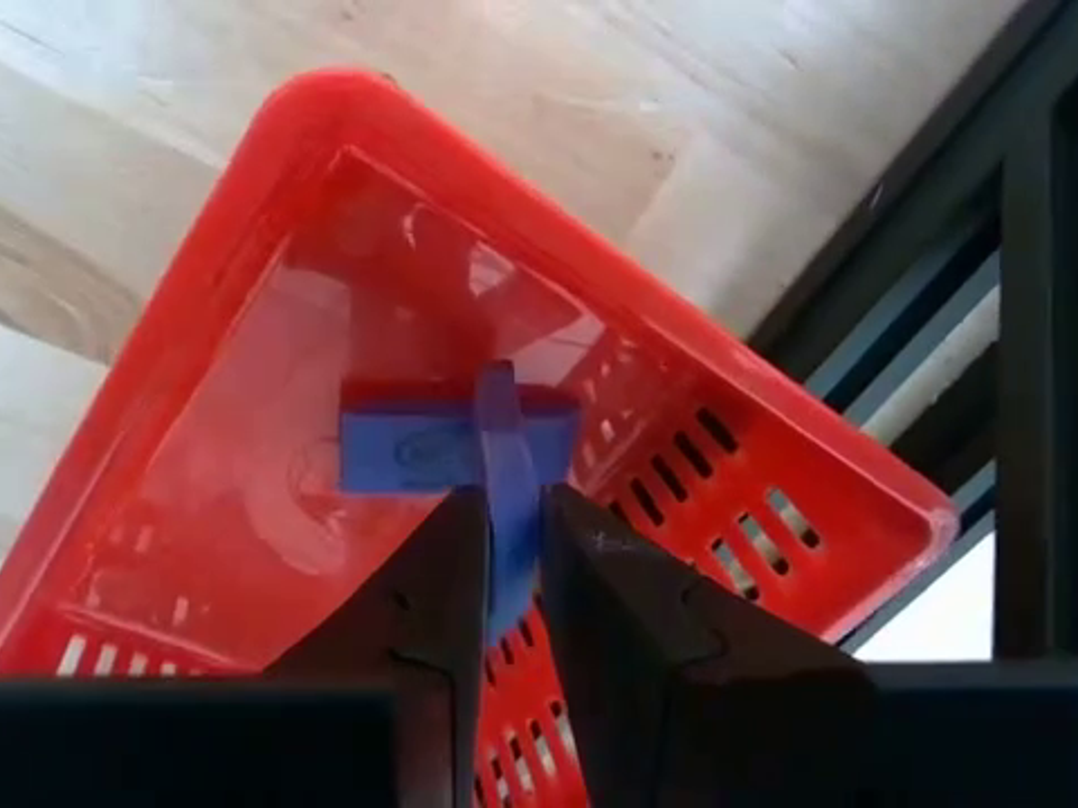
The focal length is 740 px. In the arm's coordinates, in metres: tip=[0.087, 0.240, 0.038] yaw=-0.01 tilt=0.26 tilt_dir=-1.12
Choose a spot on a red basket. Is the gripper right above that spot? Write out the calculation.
Red basket: at (382, 265)
Going straight down, the gripper lands at: (494, 405)
Error right in the picture: about -0.018 m
Error up in the picture: about 0.026 m
Picture right, in the arm's axes = (cos(yaw), sin(yaw)) = (cos(-0.01), sin(-0.01)) = (1.000, -0.010)
Picture up, in the arm's axes = (-sin(yaw), cos(yaw)) = (0.010, 1.000)
Move = error right * picture right + error up * picture up = -0.018 * (1.000, -0.010) + 0.026 * (0.010, 1.000) = (-0.018, 0.026) m
New position = tip + move = (0.087, 0.240) + (-0.018, 0.026) = (0.069, 0.266) m
Distance to move = sqrt((-0.018)^2 + 0.026^2) = 0.032 m
Lined up (within 0.02 m)? 0.032 >= 0.02, so no
